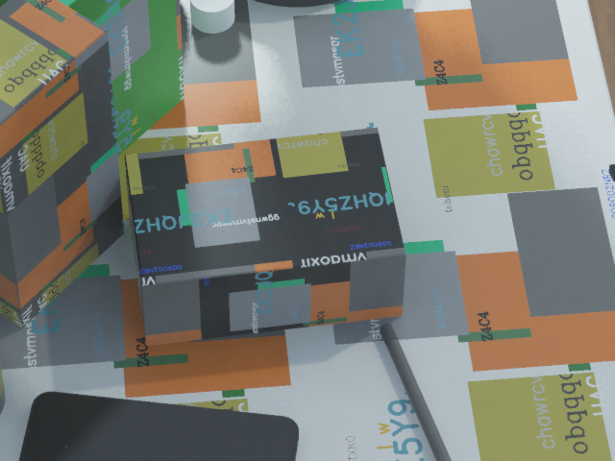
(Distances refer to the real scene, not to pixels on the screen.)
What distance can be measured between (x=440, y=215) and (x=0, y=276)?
0.942 feet

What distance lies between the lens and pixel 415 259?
1529mm

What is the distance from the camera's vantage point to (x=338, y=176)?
148.9 cm

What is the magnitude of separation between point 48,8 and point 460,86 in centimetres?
33.5

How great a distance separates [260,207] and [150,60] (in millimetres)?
140

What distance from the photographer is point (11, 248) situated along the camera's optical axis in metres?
1.429

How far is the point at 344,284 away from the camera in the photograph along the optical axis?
1466 mm

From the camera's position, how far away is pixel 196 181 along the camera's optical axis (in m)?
1.485

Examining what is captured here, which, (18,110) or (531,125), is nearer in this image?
(18,110)

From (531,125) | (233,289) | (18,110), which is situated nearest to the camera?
(18,110)

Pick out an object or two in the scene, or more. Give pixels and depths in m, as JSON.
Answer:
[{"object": "cylinder", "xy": [212, 14], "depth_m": 1.633}]

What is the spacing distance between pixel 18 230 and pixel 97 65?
0.109 m

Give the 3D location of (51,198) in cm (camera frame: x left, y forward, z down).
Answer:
(15.2, 143.8, -1.9)

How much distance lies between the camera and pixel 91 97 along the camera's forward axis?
1.416 meters

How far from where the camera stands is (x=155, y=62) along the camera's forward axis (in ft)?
5.097

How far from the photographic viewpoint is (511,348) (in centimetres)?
148.7

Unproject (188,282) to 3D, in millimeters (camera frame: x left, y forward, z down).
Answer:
(71, 1441, 31)

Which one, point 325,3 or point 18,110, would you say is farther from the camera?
point 325,3
